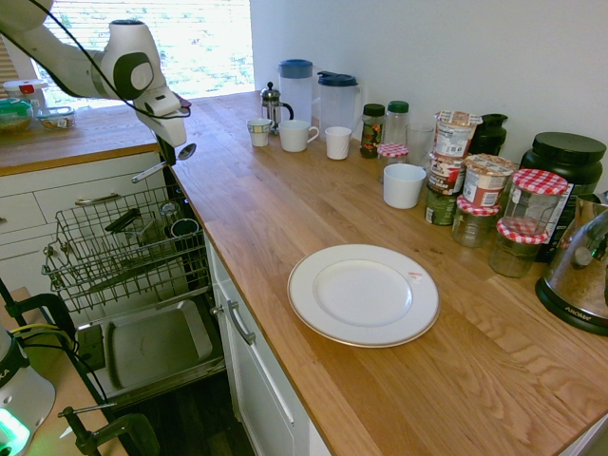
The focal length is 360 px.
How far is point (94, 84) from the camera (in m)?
0.706
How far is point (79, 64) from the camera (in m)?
0.699
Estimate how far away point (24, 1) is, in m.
0.496
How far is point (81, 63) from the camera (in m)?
0.698
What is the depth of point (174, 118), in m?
0.829
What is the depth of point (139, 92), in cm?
73.8
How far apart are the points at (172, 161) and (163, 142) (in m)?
0.070
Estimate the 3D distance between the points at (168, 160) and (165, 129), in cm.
15.4
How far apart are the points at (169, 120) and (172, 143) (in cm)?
5.4
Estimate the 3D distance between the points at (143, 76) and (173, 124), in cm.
11.9
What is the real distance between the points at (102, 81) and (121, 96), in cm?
4.0
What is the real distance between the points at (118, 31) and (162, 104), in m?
0.155
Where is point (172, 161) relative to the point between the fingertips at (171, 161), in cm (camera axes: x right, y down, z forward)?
0.6, 0.2, -0.9
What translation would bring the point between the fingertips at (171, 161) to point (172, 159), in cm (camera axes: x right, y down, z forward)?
0.8, -0.5, -1.6
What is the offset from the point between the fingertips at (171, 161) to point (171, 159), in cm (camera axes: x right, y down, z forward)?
0.7, -0.4, -1.8
